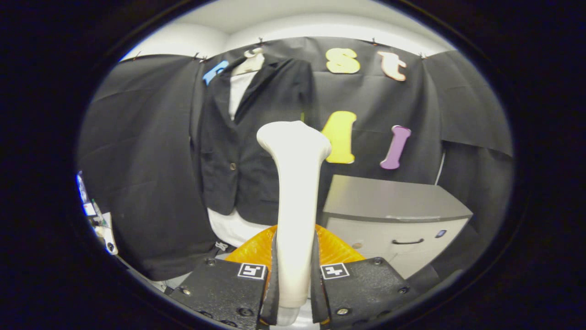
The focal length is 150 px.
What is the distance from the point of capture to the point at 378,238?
0.305 meters

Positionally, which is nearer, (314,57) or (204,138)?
(204,138)

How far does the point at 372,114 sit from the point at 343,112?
0.548ft

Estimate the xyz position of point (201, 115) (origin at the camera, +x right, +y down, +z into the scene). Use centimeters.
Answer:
(-36.0, -22.2, 43.2)

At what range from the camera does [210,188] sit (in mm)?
443

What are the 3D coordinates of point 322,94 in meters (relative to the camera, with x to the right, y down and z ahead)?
(0.134, -0.450, 0.702)

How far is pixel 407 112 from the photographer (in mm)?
604

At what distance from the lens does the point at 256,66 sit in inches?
14.66

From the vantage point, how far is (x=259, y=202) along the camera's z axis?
1.351 feet

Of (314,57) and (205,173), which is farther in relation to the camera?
(314,57)

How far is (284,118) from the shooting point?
1.241 feet

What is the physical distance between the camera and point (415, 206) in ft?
0.992

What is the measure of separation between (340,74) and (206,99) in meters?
0.695

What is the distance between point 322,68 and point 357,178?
2.353ft

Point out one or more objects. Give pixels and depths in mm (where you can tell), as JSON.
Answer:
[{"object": "white shirt", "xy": [238, 94], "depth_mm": 389}, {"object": "dark jacket", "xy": [249, 142], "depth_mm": 396}, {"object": "grey cabinet", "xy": [393, 215], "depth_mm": 281}, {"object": "white garment steamer", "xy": [295, 192], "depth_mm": 123}, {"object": "pale hanger", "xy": [249, 62]}]

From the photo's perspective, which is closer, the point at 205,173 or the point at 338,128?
the point at 205,173

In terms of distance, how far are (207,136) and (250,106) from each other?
0.193 metres

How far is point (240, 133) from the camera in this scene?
0.398 m
